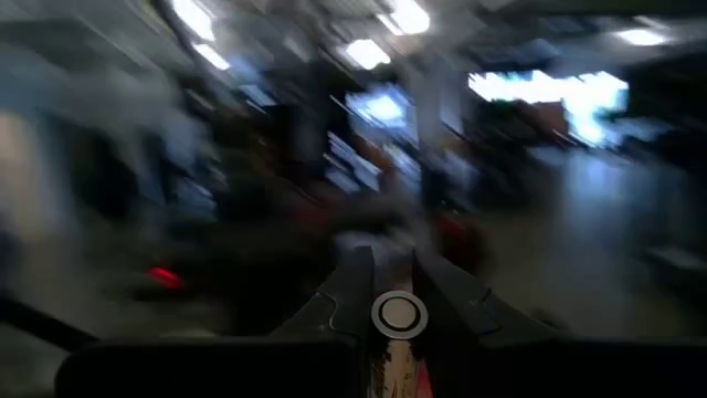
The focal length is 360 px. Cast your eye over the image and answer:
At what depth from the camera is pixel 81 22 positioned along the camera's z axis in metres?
3.520

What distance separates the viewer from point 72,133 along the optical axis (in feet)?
11.912

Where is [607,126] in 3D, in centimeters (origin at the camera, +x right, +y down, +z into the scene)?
(244.8, -72.6, 347.6)

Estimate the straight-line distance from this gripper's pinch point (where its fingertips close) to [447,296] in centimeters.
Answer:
3.6

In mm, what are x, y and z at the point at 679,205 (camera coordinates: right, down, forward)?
(2519, 35, 2765)

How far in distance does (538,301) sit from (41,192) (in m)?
4.564

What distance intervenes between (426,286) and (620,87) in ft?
14.056

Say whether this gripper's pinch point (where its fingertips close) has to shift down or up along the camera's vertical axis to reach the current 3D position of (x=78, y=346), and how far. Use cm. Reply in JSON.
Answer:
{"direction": "down", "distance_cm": 17.0}

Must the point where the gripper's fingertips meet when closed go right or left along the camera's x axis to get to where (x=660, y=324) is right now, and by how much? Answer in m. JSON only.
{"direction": "right", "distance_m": 1.653}

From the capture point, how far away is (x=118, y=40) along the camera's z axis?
3.606 m

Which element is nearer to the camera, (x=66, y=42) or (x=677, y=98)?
(x=677, y=98)

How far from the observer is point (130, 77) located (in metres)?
3.680

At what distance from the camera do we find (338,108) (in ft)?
12.766

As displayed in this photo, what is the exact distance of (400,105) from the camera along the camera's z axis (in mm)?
3983

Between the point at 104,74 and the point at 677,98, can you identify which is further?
the point at 104,74

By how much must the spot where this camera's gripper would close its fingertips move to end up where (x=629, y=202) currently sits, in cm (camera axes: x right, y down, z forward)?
(239.2, 0.1, 302.3)

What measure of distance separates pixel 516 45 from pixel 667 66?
1.326 metres

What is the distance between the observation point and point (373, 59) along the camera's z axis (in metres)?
3.901

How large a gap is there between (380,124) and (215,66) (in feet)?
6.052

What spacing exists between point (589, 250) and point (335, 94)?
9.331 feet

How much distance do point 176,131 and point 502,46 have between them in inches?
141.27

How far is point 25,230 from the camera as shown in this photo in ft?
11.309

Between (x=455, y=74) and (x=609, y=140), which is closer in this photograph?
(x=609, y=140)

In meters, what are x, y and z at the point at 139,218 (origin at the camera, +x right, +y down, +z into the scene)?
(-2.222, 0.181, 3.628)

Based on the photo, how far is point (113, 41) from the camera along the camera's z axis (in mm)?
3603
